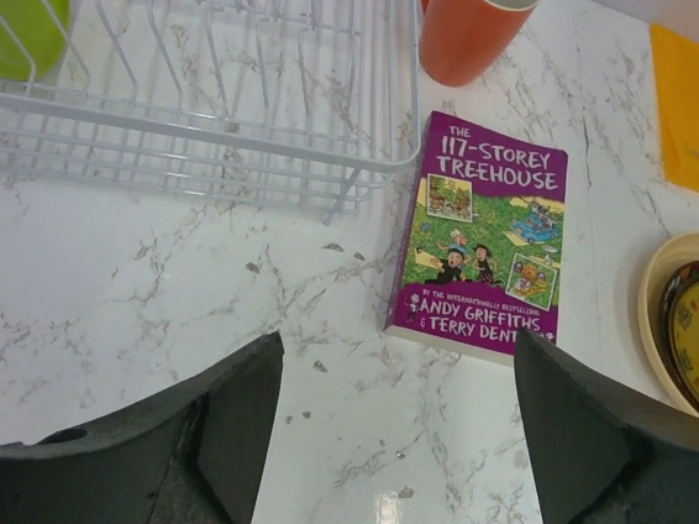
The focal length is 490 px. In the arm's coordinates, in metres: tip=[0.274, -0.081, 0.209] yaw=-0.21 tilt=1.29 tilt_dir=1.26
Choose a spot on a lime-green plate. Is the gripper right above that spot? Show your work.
Lime-green plate: pixel (31, 24)
Going straight down, the gripper lands at: (308, 420)
Gap right in the image ~ -0.204 m
Gap up in the image ~ 0.237 m
Image right, in the arm's axes = (cos(yaw), sin(yaw)) = (cos(-0.21), sin(-0.21)) = (0.978, -0.208)
Image up, in the arm's axes = (-sin(yaw), cos(yaw)) = (0.208, 0.978)
Move = gap right * image right + gap up * image up = -0.204 * (0.978, -0.208) + 0.237 * (0.208, 0.978) = (-0.150, 0.274) m
Target = tip + move = (0.274, -0.081) + (-0.150, 0.274) = (0.124, 0.193) m
Distance to move = sqrt((-0.150)**2 + 0.274**2) = 0.312 m
Lined up (within 0.02 m)? 0.312 >= 0.02, so no
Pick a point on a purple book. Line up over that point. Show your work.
Purple book: pixel (488, 234)
Going straight down, the gripper lands at: (308, 420)
Gap right in the image ~ 0.128 m
Gap up in the image ~ 0.144 m
Image right, in the arm's axes = (cos(yaw), sin(yaw)) = (cos(-0.21), sin(-0.21)) = (0.978, -0.208)
Image up, in the arm's axes = (-sin(yaw), cos(yaw)) = (0.208, 0.978)
Move = gap right * image right + gap up * image up = 0.128 * (0.978, -0.208) + 0.144 * (0.208, 0.978) = (0.155, 0.114) m
Target = tip + move = (0.274, -0.081) + (0.155, 0.114) = (0.429, 0.033) m
Distance to move = sqrt(0.155**2 + 0.114**2) = 0.192 m
Lined up before the move (within 0.02 m)? 0.192 >= 0.02, so no
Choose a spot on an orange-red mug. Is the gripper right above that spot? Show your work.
Orange-red mug: pixel (476, 30)
Going straight down, the gripper lands at: (308, 420)
Gap right in the image ~ 0.100 m
Gap up in the image ~ 0.296 m
Image right, in the arm's axes = (cos(yaw), sin(yaw)) = (cos(-0.21), sin(-0.21)) = (0.978, -0.208)
Image up, in the arm's axes = (-sin(yaw), cos(yaw)) = (0.208, 0.978)
Move = gap right * image right + gap up * image up = 0.100 * (0.978, -0.208) + 0.296 * (0.208, 0.978) = (0.159, 0.269) m
Target = tip + move = (0.274, -0.081) + (0.159, 0.269) = (0.433, 0.188) m
Distance to move = sqrt(0.159**2 + 0.269**2) = 0.312 m
Lined up (within 0.02 m)? 0.312 >= 0.02, so no
